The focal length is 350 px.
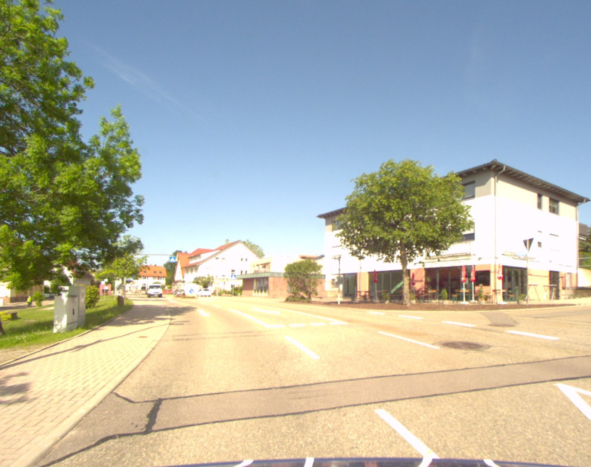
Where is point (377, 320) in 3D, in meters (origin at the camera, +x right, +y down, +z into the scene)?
(3.64, 3.88, 14.85)

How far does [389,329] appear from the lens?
11905 millimetres

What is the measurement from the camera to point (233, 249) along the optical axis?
80866mm

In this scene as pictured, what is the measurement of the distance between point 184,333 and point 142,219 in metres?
6.40

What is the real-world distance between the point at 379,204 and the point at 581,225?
22906 millimetres

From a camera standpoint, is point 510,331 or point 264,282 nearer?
point 510,331

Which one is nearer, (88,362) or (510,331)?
(88,362)

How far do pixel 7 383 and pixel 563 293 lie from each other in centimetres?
3348

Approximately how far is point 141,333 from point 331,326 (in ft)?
22.0

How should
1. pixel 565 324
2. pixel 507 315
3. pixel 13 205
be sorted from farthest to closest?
pixel 507 315
pixel 565 324
pixel 13 205

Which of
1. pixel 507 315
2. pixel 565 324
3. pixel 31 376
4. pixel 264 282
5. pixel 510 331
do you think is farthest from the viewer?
pixel 264 282

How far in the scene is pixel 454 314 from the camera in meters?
16.6

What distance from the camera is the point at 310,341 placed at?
372 inches

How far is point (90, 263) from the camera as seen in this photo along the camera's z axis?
14519 millimetres

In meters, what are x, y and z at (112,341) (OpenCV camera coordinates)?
(-5.15, 3.07, 9.70)

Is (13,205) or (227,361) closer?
(227,361)

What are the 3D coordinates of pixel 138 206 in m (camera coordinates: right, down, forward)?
(-6.76, -1.07, 15.73)

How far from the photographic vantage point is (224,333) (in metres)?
11.3

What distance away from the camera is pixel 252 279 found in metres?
53.7

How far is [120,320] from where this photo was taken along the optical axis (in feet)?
48.8

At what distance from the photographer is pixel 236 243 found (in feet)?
266

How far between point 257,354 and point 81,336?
229 inches

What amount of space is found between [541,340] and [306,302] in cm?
2051
